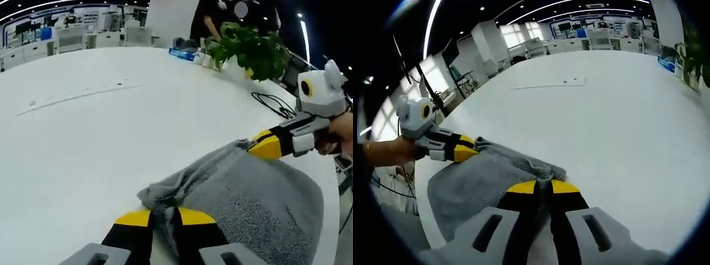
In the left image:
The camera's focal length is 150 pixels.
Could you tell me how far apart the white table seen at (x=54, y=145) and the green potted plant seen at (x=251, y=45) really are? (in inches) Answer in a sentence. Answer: A straight line from the white table seen at (x=54, y=145) to the green potted plant seen at (x=251, y=45) would be 25.9 in long.
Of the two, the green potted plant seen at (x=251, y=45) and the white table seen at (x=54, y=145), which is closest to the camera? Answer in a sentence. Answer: Of the green potted plant seen at (x=251, y=45) and the white table seen at (x=54, y=145), the one in front from the camera's view is the white table.
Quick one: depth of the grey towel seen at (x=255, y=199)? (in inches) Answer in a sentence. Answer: The grey towel seen at (x=255, y=199) appears at a camera distance of 5.0 in.
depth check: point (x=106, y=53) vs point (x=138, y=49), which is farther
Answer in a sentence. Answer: Of point (x=106, y=53) and point (x=138, y=49), the more distant from the viewpoint is point (x=138, y=49).
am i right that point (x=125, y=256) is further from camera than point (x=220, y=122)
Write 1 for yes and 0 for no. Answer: 0
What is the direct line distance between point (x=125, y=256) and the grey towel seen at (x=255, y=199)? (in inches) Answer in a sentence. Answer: The Euclidean distance from point (x=125, y=256) to the grey towel seen at (x=255, y=199) measures 5.2 in.
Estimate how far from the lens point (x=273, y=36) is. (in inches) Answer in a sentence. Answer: From the viewpoint of this photo, point (x=273, y=36) is 17.8 in away.
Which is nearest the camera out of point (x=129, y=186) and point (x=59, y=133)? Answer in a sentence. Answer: Of point (x=59, y=133) and point (x=129, y=186), the one nearer the lens is point (x=129, y=186).
